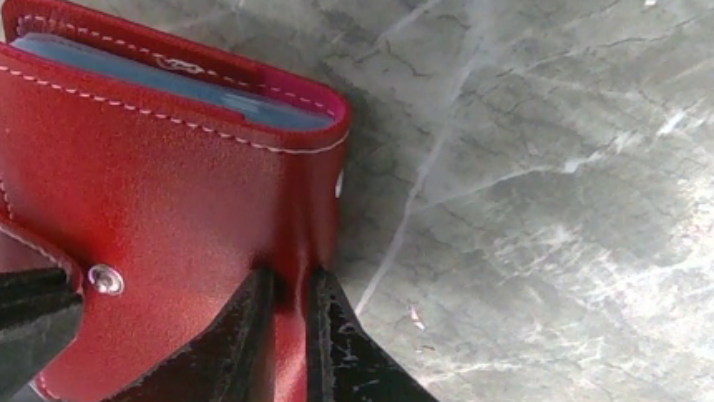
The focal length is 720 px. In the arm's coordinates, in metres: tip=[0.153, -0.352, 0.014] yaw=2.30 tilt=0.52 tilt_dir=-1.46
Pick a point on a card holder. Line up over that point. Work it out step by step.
Card holder: at (156, 166)
Where the gripper would land: (314, 264)
Gap right in the picture ≈ -0.023 m
Gap up in the picture ≈ 0.028 m
Picture right, in the arm's axes = (cos(yaw), sin(yaw)) = (cos(2.30), sin(2.30)) = (-0.666, 0.746)
Picture up, in the arm's axes = (-sin(yaw), cos(yaw)) = (-0.746, -0.666)
Move = gap right × picture right + gap up × picture up = -0.023 × (-0.666, 0.746) + 0.028 × (-0.746, -0.666) = (-0.006, -0.036) m
Goal = tip + move = (0.153, -0.352) + (-0.006, -0.036) = (0.147, -0.388) m
Length of the move = √((-0.006)² + (-0.036)²) = 0.036 m
Lined up before moving (within 0.02 m)? 0.036 ≥ 0.02, so no
